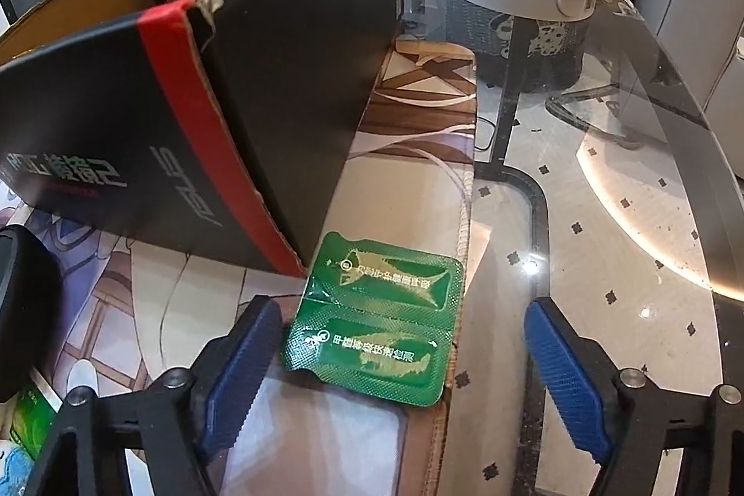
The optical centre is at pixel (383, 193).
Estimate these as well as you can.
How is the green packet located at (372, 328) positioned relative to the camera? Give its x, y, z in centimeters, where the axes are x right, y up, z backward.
(-0.9, -3.8, -11.1)
